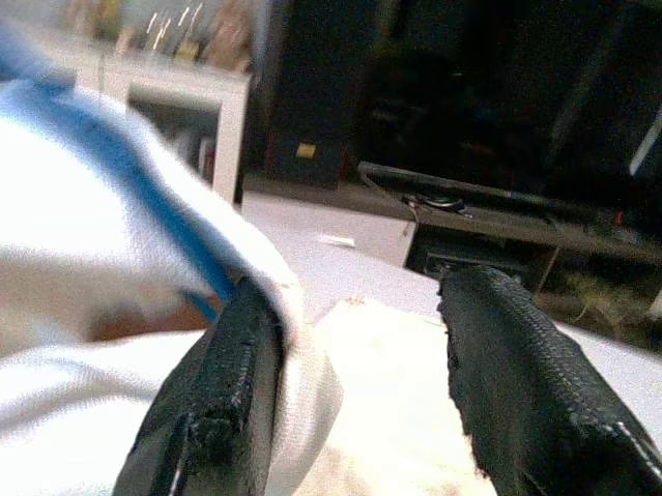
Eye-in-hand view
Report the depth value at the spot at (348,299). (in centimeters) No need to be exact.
48 centimeters from the camera.
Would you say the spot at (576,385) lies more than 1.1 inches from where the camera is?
Yep
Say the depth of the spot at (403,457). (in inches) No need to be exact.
Maybe 12 inches.
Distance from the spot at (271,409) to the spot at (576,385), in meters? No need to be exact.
Estimated: 0.05 meters.
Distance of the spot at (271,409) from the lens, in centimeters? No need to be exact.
Around 8 centimeters.
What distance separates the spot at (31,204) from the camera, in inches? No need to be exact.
3 inches, roughly.
